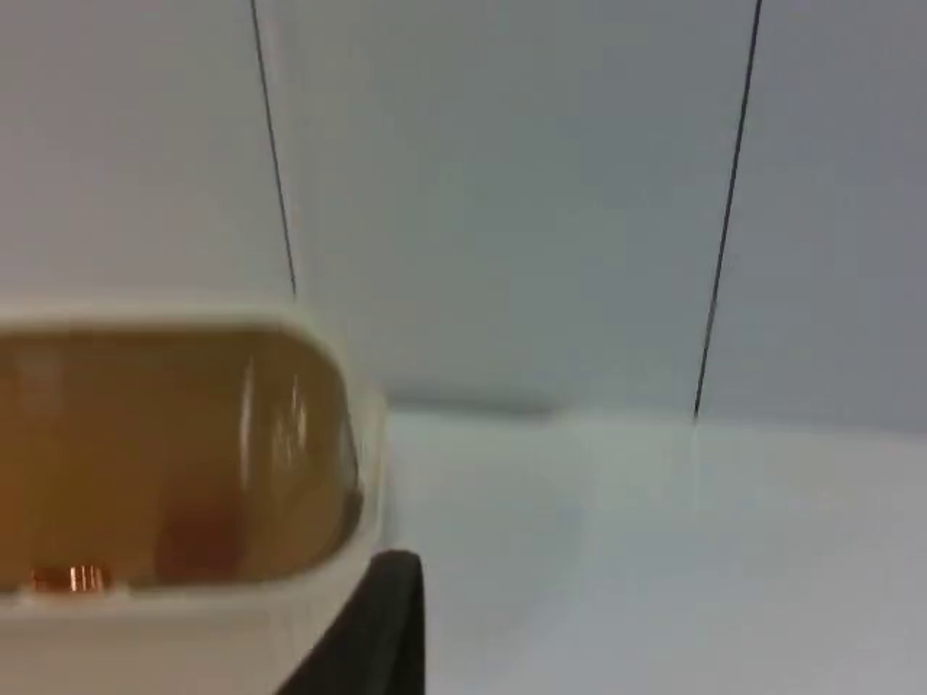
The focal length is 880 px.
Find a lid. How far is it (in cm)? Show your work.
Position in the image: (178, 455)
Edge pixels: (180, 323), (180, 585)
Size in pixels = 585 - 323 = 262 px
Actual size ≈ 16.0 cm
Distance = focal length · actual size / size in pixels = 880 · 16.0 / 262 = 53.7 cm
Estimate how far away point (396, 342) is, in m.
0.893
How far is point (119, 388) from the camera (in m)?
0.551
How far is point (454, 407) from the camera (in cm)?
92.7
